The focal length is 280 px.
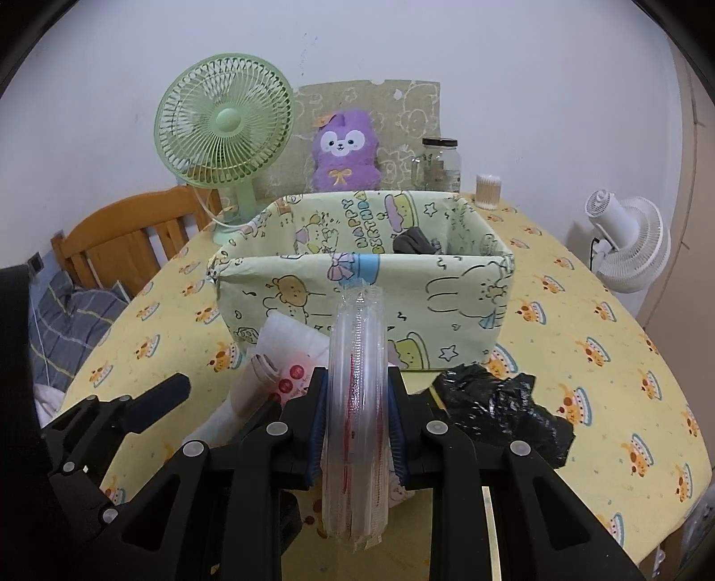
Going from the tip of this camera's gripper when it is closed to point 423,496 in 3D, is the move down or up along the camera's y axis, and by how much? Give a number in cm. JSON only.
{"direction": "down", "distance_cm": 7.3}

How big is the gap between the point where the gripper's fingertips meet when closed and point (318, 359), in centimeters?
3.8

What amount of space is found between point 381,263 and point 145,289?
1.329ft

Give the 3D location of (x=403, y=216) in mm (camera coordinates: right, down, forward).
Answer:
(50, -92, 270)

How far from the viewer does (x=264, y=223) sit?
0.236 meters

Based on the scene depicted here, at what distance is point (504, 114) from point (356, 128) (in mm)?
366

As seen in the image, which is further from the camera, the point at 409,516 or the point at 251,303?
the point at 251,303

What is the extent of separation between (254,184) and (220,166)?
299mm

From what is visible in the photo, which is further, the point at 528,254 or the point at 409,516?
the point at 528,254

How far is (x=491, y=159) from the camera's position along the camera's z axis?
540 millimetres

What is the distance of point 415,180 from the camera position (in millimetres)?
500

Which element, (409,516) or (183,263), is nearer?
(409,516)

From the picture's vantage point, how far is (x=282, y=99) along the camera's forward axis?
317 millimetres

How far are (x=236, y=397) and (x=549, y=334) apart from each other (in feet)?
0.877

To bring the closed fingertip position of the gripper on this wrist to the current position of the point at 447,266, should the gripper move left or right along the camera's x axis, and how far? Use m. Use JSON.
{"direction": "right", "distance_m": 0.049}

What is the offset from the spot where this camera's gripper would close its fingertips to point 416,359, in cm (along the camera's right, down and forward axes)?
(4.2, 0.1, 6.0)

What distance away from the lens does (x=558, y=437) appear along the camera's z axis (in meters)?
0.113

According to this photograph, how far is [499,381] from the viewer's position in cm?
14.1

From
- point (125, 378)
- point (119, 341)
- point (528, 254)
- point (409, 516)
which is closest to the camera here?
point (409, 516)

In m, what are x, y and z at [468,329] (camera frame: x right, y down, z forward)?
(0.074, 0.015, 0.169)

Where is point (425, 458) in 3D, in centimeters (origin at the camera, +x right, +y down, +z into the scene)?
(2.0, 4.2, 6.6)

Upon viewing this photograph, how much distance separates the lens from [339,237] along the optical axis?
0.946 feet

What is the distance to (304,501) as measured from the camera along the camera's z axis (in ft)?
0.427

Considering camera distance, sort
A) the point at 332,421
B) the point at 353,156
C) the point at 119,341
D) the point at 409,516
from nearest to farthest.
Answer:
1. the point at 332,421
2. the point at 409,516
3. the point at 119,341
4. the point at 353,156

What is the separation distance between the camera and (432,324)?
6.63 inches

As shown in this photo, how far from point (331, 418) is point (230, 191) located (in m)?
0.684

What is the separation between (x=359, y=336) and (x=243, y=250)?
0.464ft
